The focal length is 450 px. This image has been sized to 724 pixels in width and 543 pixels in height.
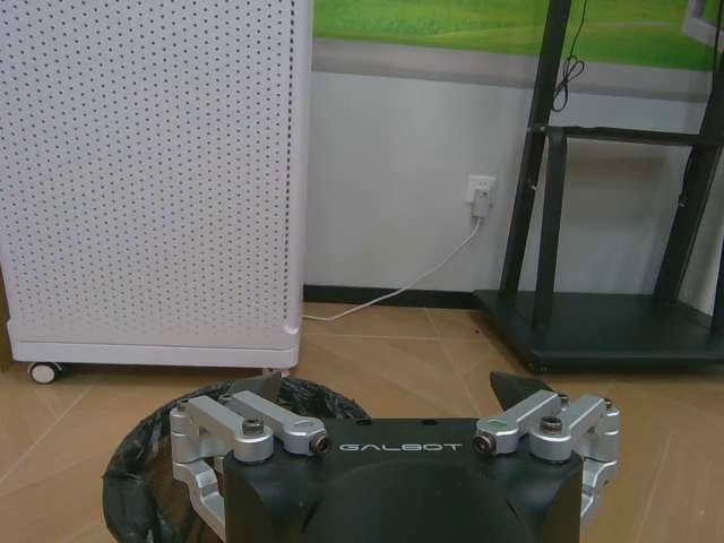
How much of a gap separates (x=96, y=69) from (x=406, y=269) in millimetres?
970

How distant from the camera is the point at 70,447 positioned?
741 mm

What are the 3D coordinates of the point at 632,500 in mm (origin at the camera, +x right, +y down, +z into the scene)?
(443, 369, 723)

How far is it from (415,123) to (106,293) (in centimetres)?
92.2

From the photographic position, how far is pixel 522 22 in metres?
1.229

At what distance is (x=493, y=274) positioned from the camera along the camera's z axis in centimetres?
146.1

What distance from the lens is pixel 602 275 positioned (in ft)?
4.881

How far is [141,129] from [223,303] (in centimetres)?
34.3

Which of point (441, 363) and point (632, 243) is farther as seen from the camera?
point (632, 243)

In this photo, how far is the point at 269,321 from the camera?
887 mm

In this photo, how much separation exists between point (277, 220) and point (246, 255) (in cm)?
9.2

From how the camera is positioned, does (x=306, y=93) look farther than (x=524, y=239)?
No

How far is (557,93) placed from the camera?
1277mm

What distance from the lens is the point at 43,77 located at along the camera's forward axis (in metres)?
0.729

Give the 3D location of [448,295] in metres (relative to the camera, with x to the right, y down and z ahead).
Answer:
(0.280, 0.063, 1.470)

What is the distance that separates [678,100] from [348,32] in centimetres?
100.5

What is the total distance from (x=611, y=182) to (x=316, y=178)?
92.5cm

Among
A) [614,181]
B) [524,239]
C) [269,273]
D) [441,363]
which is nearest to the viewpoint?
[269,273]

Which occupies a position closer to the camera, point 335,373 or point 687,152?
point 335,373

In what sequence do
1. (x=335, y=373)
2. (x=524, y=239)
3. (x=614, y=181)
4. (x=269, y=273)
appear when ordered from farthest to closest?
(x=614, y=181), (x=524, y=239), (x=335, y=373), (x=269, y=273)

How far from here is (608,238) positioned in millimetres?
1447

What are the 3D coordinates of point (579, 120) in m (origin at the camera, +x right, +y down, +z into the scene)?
(0.647, -0.468, 1.320)

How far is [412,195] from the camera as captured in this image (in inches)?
53.69
